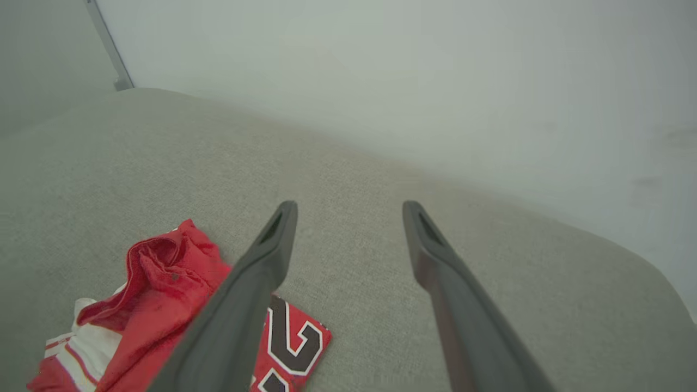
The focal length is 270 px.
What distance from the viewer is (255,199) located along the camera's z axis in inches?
14.28

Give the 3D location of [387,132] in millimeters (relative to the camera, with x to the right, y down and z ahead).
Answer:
(98, -143, 622)

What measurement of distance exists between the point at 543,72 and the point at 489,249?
32.4 centimetres

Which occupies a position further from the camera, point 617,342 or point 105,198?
point 105,198

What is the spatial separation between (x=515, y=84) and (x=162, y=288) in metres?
0.58

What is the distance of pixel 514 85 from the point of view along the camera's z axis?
46.1 centimetres

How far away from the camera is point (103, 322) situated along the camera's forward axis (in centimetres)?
22.3

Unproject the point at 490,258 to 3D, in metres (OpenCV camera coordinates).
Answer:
(0.179, 0.081, 0.326)

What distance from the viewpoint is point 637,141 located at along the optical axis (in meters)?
0.42

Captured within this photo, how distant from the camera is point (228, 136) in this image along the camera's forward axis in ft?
1.55

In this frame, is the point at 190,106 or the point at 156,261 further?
the point at 190,106

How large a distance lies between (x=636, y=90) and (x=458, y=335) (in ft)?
1.88

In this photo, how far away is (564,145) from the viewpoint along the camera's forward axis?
481 mm

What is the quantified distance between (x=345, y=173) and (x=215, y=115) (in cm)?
31.3

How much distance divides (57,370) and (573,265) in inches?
22.06

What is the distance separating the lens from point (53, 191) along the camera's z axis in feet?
1.16

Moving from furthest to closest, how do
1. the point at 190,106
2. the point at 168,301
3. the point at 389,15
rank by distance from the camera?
the point at 190,106 → the point at 389,15 → the point at 168,301

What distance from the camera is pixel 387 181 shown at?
1.375ft

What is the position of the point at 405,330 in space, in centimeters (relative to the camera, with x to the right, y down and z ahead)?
(5.8, 13.4, 25.6)

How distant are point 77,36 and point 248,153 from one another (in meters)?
0.87

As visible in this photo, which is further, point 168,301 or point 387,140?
point 387,140

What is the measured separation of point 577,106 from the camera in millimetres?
437

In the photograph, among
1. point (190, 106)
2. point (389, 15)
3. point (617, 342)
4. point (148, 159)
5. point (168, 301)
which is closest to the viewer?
point (168, 301)
